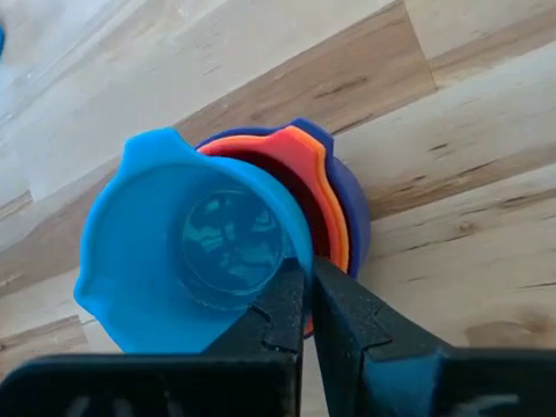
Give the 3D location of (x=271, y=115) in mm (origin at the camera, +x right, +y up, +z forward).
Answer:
(-3, 47, 192)

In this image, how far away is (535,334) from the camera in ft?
0.515

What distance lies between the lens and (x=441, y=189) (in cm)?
16.5

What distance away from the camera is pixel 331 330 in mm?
78

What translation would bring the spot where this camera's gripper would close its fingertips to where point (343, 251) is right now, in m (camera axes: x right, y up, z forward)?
(0.012, 0.005, 0.011)

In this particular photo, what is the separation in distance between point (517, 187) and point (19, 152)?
1.043ft

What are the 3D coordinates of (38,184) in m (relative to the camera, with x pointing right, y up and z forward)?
(-0.176, 0.017, 0.272)

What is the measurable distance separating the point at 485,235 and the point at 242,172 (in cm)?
11.5

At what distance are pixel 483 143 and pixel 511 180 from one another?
1.9 centimetres

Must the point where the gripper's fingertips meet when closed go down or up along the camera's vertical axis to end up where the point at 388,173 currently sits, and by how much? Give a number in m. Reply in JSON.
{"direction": "up", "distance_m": 0.035}

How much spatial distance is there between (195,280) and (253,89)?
0.346 ft

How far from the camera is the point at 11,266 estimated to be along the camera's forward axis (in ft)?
0.975

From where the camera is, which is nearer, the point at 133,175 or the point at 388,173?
the point at 133,175

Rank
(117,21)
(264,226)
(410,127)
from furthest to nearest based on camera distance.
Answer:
1. (117,21)
2. (410,127)
3. (264,226)

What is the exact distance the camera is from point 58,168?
0.261m

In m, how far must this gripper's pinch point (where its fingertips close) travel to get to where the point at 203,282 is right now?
0.049

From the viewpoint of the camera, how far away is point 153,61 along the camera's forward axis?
21.7cm

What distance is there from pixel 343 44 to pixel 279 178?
0.296ft

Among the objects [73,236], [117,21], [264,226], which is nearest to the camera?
[264,226]

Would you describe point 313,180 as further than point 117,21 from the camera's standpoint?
No

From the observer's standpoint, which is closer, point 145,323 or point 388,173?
point 145,323

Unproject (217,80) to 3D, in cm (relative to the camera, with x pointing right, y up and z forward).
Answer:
(-3.3, 6.9, 20.2)

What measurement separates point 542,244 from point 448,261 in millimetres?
36

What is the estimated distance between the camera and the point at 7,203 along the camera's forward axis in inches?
11.40

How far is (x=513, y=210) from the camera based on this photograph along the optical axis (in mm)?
155

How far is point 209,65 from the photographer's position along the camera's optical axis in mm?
203

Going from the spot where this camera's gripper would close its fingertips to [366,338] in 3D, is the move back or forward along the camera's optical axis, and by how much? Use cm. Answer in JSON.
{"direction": "back", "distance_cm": 4.6}
